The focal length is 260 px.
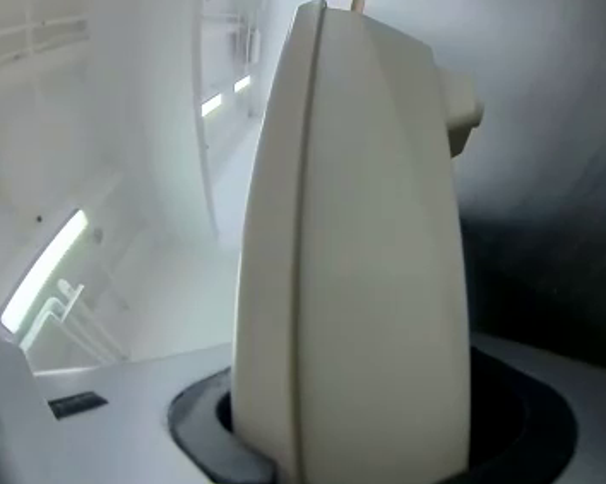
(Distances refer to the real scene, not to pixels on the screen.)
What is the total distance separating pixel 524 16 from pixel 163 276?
4133mm

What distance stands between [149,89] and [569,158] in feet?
10.652

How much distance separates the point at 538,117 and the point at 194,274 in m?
3.979

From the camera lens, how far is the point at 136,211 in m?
3.510

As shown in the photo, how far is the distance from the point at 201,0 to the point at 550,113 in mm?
3025

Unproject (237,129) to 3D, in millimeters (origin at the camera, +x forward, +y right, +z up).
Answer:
(6271, -1767, 2789)

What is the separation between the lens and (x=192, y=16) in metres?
1.863

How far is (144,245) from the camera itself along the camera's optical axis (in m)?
3.718

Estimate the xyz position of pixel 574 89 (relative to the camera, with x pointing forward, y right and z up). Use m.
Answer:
(0.054, 0.104, 0.059)

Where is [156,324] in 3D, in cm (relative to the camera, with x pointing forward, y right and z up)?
(316.7, -183.8, -103.5)

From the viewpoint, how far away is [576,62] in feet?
0.161

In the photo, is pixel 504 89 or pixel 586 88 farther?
pixel 504 89

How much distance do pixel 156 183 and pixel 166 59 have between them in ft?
4.993

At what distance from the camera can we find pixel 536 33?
0.064m

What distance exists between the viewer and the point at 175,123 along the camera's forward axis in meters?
2.611

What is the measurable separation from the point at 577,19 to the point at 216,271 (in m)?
3.966

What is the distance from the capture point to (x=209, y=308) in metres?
3.385

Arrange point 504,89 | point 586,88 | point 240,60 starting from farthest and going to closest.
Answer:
point 240,60 > point 504,89 > point 586,88

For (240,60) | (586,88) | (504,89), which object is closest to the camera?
(586,88)

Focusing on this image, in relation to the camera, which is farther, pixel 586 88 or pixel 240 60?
pixel 240 60

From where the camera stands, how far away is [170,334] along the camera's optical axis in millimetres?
3115

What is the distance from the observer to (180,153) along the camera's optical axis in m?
2.858
